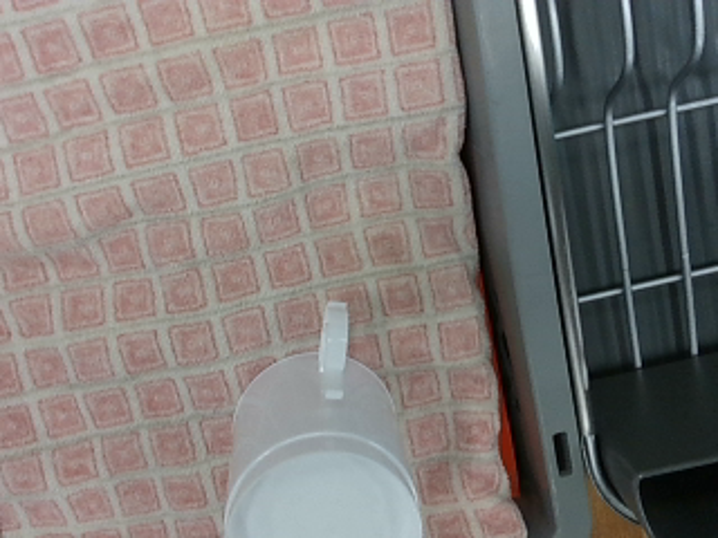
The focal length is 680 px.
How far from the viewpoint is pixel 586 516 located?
29.6cm

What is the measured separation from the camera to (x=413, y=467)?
12.19 inches

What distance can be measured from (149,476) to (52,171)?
0.136 metres

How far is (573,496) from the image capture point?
0.962 ft

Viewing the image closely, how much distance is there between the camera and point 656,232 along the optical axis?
0.356m

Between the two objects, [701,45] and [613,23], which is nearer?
[701,45]

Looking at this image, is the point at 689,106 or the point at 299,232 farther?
the point at 689,106

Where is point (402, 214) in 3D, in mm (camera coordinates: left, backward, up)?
(-13, -285, 22)

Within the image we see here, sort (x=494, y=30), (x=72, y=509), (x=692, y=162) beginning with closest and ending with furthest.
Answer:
(x=494, y=30), (x=72, y=509), (x=692, y=162)

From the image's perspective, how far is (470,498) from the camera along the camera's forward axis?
0.299 meters

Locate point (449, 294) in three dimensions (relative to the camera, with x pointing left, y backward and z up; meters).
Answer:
(-0.033, -0.285, -0.011)

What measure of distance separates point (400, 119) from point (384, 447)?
0.126 meters

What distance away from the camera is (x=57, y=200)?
0.275 metres

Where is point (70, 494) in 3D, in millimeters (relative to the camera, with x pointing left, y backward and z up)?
(132, -305, -100)

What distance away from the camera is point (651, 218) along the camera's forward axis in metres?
0.354

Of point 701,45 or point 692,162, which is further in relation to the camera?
point 692,162

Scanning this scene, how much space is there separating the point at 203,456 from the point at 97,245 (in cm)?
10.1

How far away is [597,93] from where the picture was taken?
338 millimetres

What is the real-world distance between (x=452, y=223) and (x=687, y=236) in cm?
14.6

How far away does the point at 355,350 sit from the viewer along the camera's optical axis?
29.6 centimetres

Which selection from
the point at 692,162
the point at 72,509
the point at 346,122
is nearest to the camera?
the point at 346,122

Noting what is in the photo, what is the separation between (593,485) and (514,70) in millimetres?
176

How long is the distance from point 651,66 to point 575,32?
42mm
